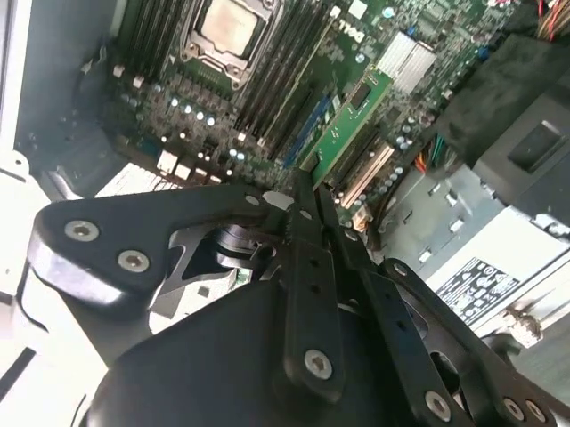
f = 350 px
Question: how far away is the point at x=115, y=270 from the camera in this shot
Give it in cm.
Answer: 7.1 centimetres.

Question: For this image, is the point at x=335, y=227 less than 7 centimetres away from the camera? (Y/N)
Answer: N.

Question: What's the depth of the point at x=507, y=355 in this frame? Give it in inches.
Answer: 22.3 inches.

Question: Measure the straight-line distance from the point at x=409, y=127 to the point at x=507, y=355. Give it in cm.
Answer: 44.3 centimetres.

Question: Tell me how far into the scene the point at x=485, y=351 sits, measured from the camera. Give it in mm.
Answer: 97 millimetres.

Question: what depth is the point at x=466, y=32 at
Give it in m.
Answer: 0.319 metres.

